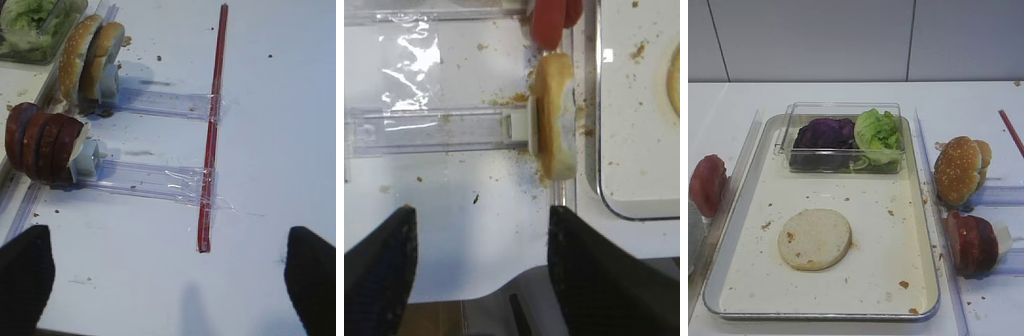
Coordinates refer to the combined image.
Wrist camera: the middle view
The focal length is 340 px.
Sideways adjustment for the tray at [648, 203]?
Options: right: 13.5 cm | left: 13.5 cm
right: 13.5 cm

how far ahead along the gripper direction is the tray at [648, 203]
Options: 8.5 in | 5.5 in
5.5 in

